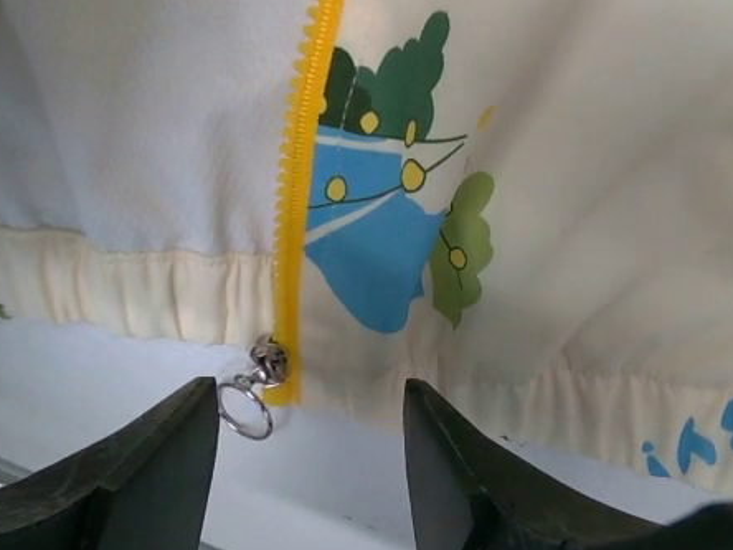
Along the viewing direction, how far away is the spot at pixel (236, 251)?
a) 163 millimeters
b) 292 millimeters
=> a) 163 millimeters
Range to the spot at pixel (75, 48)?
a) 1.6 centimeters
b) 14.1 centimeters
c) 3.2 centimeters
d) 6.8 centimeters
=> b) 14.1 centimeters
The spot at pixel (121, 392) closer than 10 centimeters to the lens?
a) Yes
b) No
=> b) No
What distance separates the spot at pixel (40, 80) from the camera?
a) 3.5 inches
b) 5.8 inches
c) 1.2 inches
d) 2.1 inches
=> b) 5.8 inches
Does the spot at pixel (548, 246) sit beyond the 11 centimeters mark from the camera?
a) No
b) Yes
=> b) Yes
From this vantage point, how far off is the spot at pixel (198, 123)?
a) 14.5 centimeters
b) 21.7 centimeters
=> a) 14.5 centimeters
